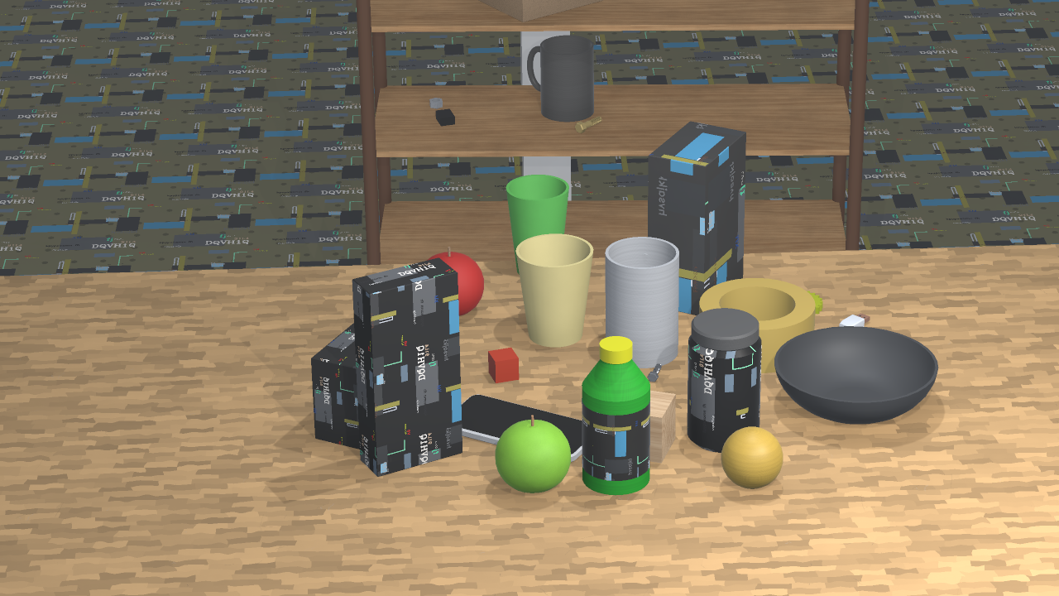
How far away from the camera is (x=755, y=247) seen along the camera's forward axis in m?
4.59

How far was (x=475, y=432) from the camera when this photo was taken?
8.993 feet

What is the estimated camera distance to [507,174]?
5383 millimetres

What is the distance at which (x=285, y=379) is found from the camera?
285.7 centimetres

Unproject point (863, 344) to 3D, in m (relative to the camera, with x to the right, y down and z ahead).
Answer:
(0.327, 0.046, 2.841)

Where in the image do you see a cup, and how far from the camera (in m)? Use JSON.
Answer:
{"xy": [554, 286], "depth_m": 2.871}

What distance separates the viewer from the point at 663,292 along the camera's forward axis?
111.71 inches

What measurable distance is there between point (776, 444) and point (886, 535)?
0.13 metres

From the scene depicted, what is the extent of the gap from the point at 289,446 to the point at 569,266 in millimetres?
339

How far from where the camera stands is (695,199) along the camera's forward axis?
9.553 feet

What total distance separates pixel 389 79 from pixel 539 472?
128.06 inches

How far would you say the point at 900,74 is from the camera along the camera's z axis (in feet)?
19.00

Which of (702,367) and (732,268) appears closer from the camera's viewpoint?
(702,367)

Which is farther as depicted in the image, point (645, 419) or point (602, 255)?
point (602, 255)

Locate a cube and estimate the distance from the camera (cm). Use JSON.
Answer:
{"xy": [503, 365], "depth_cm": 283.8}

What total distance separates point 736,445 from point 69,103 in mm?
3318

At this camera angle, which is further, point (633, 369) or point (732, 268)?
point (732, 268)

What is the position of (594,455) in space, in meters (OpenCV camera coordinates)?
(0.059, 0.144, 2.638)

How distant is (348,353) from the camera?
2.72 metres
